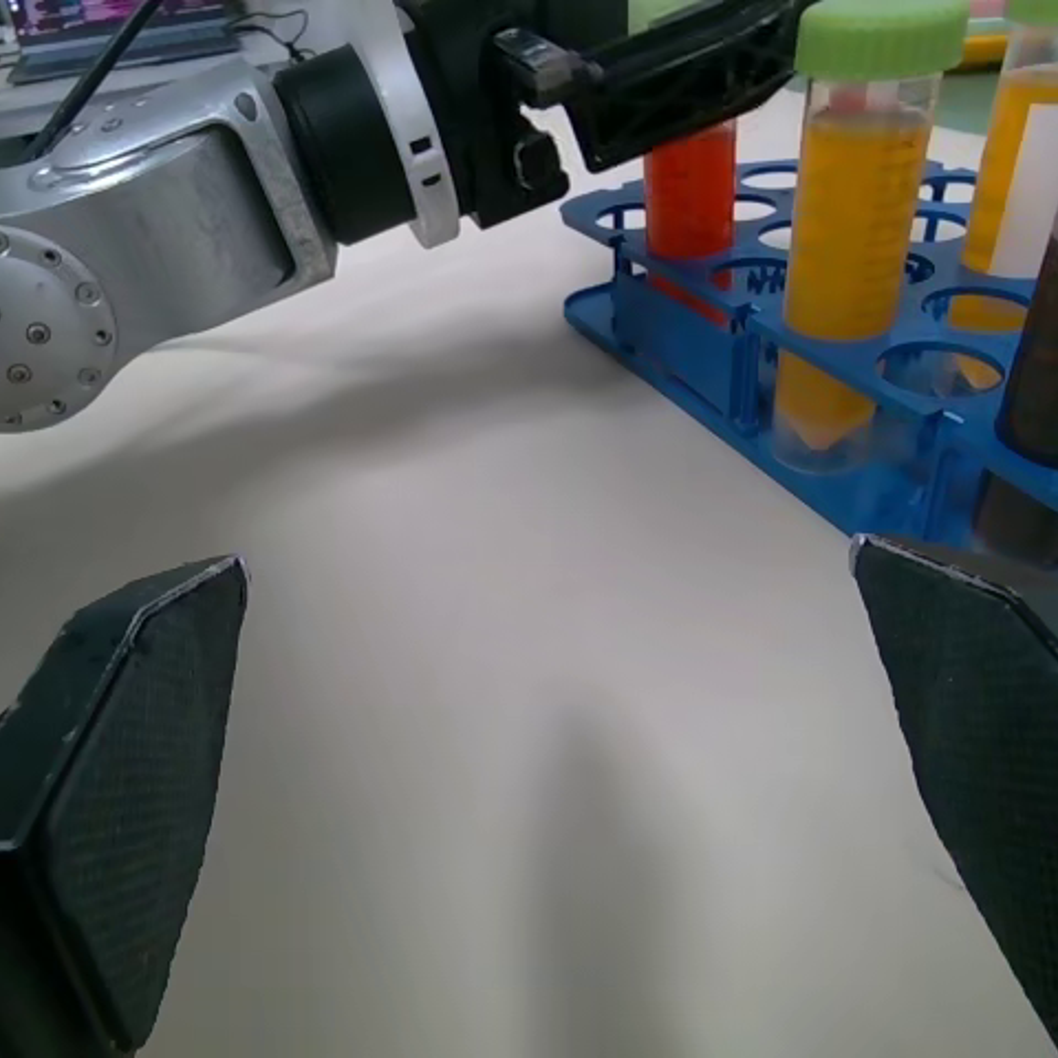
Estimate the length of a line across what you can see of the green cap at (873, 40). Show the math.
Real size ≈ 3.5 cm
Edges: (799, 40), (964, 40)
Size in pixels = 964 − 799 = 165 px
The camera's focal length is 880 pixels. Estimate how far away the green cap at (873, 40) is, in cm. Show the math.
Distance from the camera = focal length × real size / size in pixels = 880 × 3.5 / 165 = 18.7 cm
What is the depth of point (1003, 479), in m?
0.187
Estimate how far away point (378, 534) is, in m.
0.244
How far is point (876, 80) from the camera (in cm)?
19.0
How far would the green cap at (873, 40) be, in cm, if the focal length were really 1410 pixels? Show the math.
Distance from the camera = focal length × real size / size in pixels = 1410 × 3.5 / 165 = 29.9 cm
